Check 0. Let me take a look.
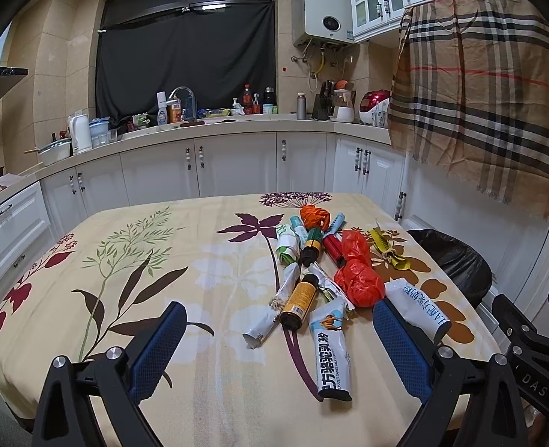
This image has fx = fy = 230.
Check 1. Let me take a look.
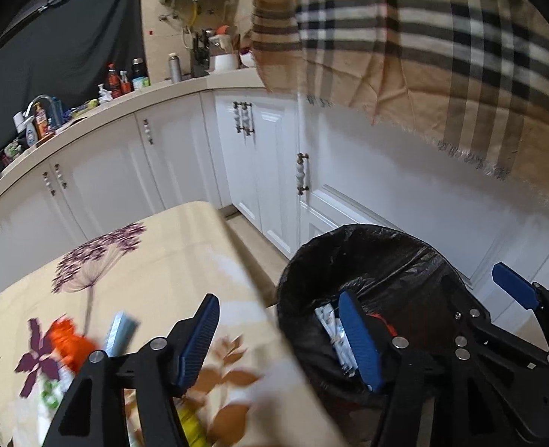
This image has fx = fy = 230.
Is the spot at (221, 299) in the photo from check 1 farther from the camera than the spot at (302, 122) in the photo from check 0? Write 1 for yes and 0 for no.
0

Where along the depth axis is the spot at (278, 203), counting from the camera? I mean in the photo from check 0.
50.0 cm

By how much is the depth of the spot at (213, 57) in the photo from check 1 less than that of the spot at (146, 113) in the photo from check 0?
50.2 cm

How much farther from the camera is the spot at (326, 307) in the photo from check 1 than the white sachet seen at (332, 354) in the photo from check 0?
18.8 cm

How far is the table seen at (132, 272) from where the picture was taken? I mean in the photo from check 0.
28.3 cm

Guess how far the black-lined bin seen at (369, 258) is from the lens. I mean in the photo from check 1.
36.3 cm

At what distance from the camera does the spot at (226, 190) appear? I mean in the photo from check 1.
120.5 cm

